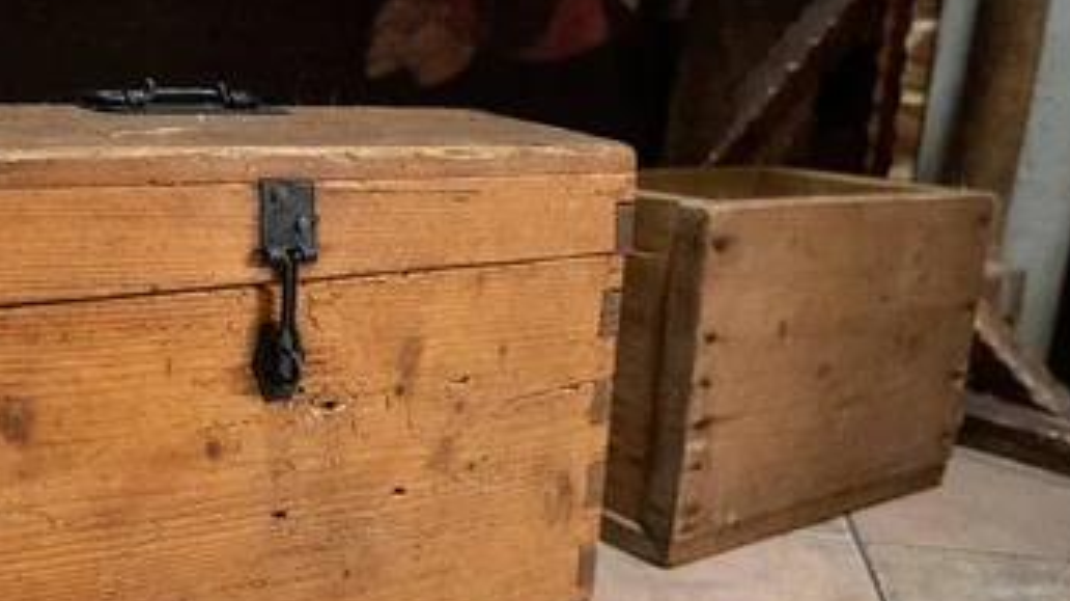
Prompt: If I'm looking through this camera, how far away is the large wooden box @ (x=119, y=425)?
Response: 85.4 centimetres

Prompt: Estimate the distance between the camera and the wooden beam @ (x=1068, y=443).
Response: 150.4 centimetres

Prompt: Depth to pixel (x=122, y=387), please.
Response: 84.9 centimetres

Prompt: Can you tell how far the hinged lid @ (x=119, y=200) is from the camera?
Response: 81.7 centimetres

